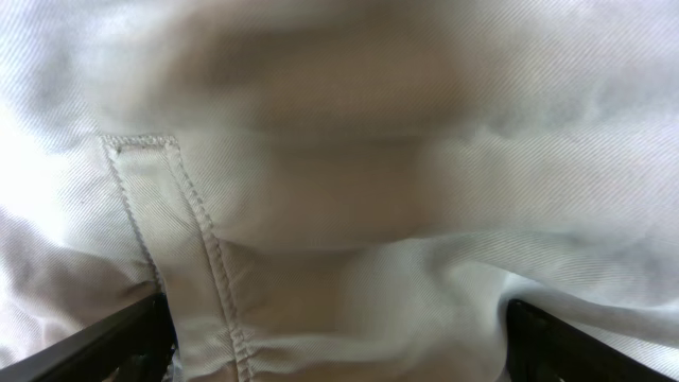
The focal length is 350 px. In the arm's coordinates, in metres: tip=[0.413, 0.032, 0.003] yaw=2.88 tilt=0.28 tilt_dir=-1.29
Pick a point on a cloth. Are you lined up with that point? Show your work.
Cloth: pixel (302, 189)
Where the gripper would land: (337, 313)
Gap right in the image ≈ -0.008 m
Gap up in the image ≈ 0.037 m
Image right, in the arm's axes = (cos(yaw), sin(yaw)) = (cos(2.88), sin(2.88)) = (-0.966, 0.259)
Image up, in the arm's axes = (-sin(yaw), cos(yaw)) = (-0.259, -0.966)
Move = gap right × image right + gap up × image up = -0.008 × (-0.966, 0.259) + 0.037 × (-0.259, -0.966) = (-0.002, -0.038) m
New position = tip + move = (0.413, 0.032) + (-0.002, -0.038) = (0.411, -0.006) m
Length of the move = √((-0.002)² + (-0.038)²) = 0.038 m
Lined up (within 0.02 m)? 0.038 ≥ 0.02, so no
